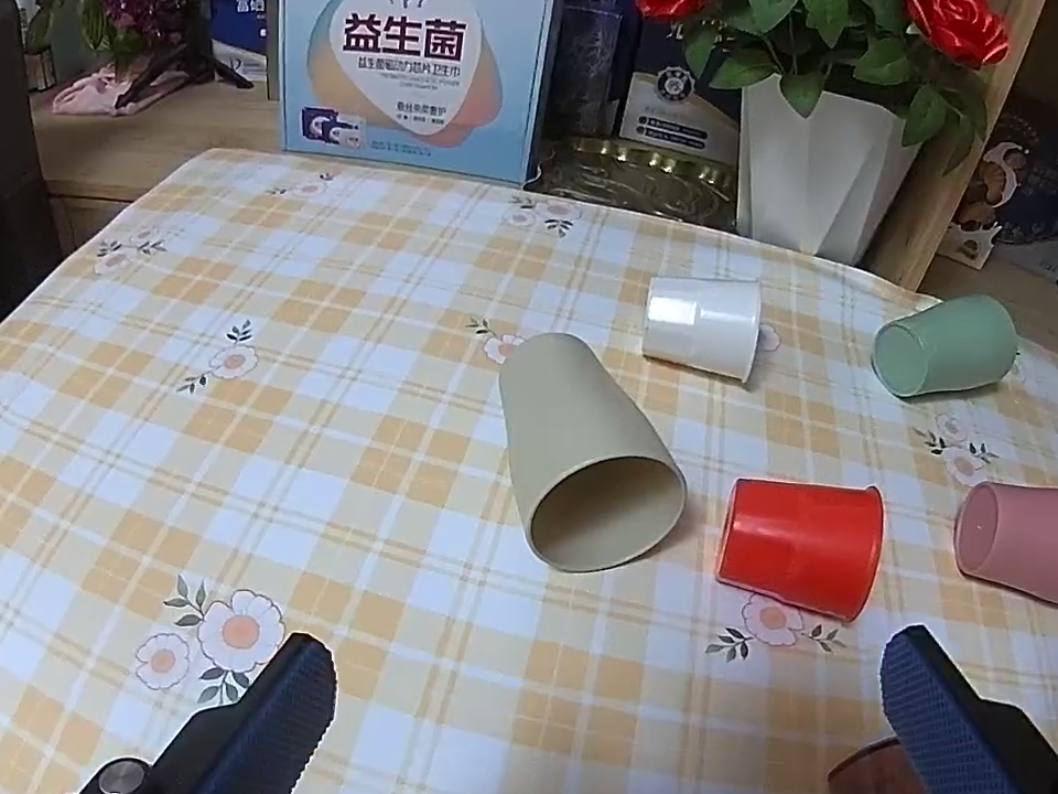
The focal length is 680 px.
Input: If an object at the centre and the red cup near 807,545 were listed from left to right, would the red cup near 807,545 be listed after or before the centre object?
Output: After
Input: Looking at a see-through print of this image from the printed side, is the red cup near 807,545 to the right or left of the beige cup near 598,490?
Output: Right
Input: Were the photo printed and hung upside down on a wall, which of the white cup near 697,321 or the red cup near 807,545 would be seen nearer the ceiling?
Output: The red cup
